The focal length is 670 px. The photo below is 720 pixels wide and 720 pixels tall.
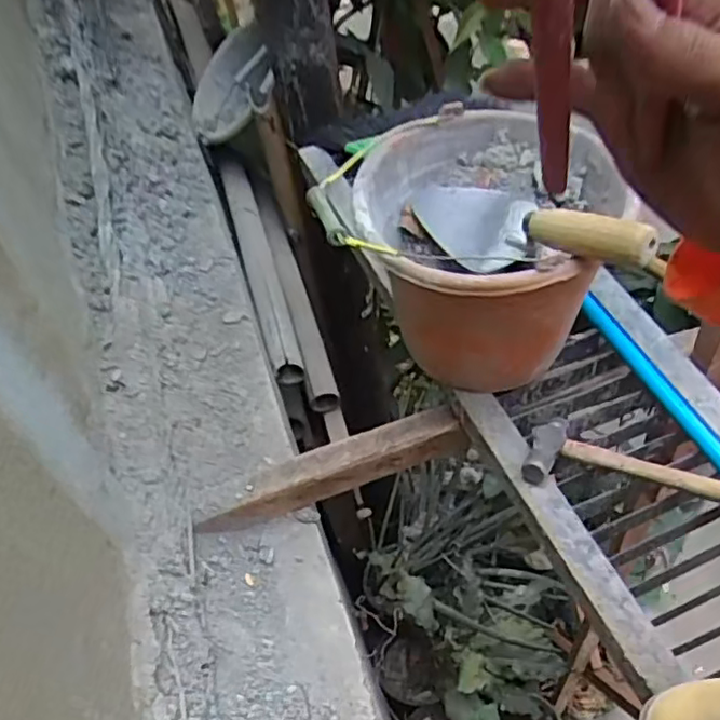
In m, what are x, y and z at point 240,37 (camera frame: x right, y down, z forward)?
(-0.215, -0.592, 1.555)

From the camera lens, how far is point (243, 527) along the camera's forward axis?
2.593ft

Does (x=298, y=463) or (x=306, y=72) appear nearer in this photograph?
(x=298, y=463)

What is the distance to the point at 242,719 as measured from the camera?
2.016 feet

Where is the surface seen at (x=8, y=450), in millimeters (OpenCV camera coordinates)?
(-234, 69, 486)

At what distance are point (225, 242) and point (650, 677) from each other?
0.933 meters

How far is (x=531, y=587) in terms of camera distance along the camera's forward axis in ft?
6.289

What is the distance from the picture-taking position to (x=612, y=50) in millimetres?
255

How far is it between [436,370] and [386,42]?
1.793 metres

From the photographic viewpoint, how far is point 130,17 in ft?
5.471

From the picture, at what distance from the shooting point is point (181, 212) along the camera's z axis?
1240 millimetres

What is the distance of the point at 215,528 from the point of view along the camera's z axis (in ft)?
2.564

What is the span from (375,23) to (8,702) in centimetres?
222.5

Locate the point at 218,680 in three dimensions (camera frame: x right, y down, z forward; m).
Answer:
(-0.143, 0.329, 0.649)

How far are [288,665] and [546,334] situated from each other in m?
0.442

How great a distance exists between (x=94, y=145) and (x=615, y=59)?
3.572 feet

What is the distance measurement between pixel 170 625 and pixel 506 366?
0.442 metres

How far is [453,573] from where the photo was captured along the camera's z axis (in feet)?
6.183

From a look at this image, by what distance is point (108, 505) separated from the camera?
0.649m
